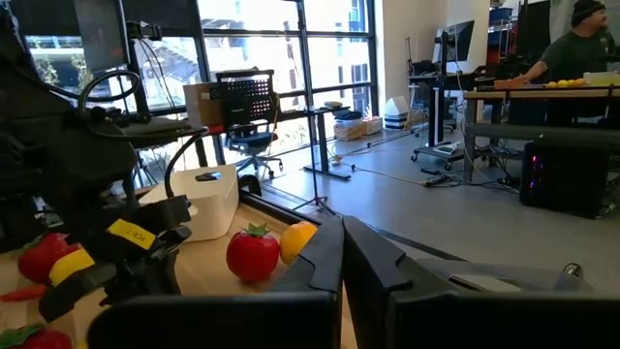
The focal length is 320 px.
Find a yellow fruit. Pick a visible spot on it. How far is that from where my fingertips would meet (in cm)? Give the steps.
Where the fingertips would meet: pixel (346, 229), depth ≈ 10.9 cm
Yellow fruit: pixel (300, 232), depth ≈ 41.9 cm
Forward = object depth - fingertip depth = 41.9 - 10.9 = 31.0 cm
Right of the fingertips ≈ -3.1 cm
Down from the fingertips ≈ 5.7 cm
Straight-line distance = sqrt(forward^2 + right^2 + down^2) = sqrt(31.0^2 + (-3.1)^2 + 5.7^2) = 31.7 cm
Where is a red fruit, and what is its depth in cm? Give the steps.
Position in the image: (253, 252)
Opposite edges: (238, 233), (267, 277)
Size in the image = sqrt((267 - 238)^2 + (277 - 233)^2) = 53 px
Real size ≈ 6.7 cm
Depth = focal length * real size / size in the image = 320 * 6.7 / 53 = 40.5 cm
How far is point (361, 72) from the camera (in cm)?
512.6
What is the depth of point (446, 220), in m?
2.405
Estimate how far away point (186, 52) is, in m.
3.491
